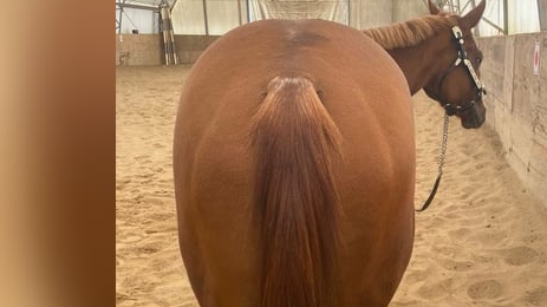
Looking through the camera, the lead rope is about 305cm away.
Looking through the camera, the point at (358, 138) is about 182cm away.
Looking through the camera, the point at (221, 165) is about 176cm away.
